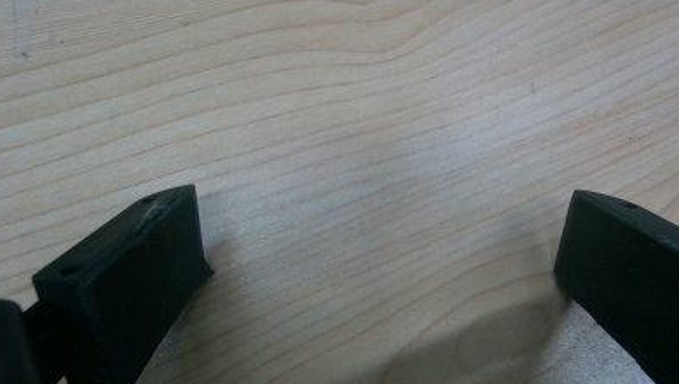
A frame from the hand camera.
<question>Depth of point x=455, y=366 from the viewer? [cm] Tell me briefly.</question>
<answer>Relative to the camera, point x=455, y=366 sits at a depth of 8.7cm.</answer>
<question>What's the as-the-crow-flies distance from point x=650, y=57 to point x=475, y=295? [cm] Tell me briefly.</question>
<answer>Straight-line distance, point x=650, y=57 to point x=475, y=295: 10.8cm.</answer>
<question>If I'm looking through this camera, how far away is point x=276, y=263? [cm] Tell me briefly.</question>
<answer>Measured from the camera, point x=276, y=263 is 9.7cm away.</answer>
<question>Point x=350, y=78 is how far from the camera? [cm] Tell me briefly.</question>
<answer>In this image, the depth of point x=350, y=78 is roughly 12.2cm.</answer>
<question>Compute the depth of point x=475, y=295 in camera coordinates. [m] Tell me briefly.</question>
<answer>Point x=475, y=295 has a depth from the camera of 0.093m.</answer>
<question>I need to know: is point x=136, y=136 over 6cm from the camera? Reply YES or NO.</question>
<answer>YES.</answer>
